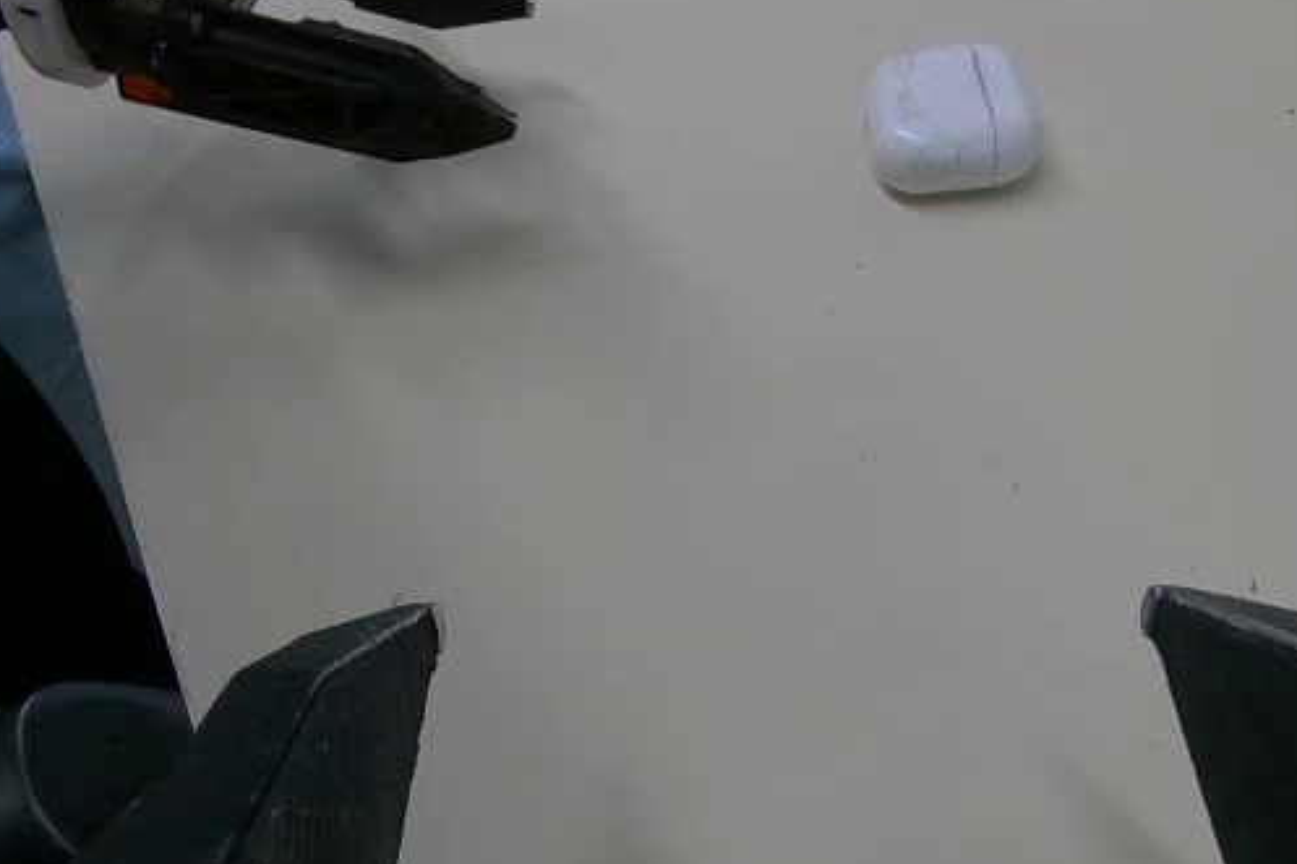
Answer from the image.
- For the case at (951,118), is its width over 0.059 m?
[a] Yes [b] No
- b
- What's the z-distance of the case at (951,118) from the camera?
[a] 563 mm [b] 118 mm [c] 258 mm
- c
